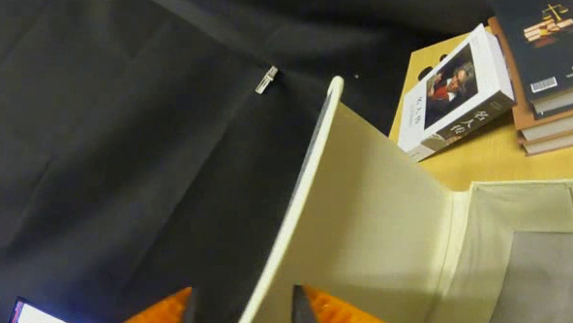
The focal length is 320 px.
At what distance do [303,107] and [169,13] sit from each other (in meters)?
0.596

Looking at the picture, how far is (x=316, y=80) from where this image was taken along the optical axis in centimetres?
102.9

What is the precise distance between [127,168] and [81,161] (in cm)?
13.9

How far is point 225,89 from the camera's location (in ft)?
3.167

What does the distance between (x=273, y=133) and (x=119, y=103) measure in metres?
0.490

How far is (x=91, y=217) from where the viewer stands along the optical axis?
75.5 cm

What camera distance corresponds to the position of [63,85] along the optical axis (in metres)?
0.768

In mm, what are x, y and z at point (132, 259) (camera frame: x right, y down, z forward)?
(-429, 321, 783)

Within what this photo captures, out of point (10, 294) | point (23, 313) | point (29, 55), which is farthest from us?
point (29, 55)

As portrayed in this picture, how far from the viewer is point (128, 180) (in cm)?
81.3

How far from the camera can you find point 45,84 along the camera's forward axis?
74.6 cm

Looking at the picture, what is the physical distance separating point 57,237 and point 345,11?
107.2 cm

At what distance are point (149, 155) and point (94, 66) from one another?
0.380 m

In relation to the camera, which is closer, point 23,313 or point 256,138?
point 23,313

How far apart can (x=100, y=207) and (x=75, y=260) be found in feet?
0.654

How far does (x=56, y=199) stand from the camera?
2.359 ft

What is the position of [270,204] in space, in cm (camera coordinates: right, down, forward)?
(-4.8, 15.0, 96.8)

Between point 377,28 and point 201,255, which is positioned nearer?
point 377,28

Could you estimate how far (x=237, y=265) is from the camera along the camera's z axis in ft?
2.949

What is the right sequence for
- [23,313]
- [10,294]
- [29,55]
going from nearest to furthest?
[23,313] < [10,294] < [29,55]

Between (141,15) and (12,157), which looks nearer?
(12,157)

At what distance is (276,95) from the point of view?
1.029 metres

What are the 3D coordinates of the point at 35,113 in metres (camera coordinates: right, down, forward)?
(-0.743, -0.166, 0.723)
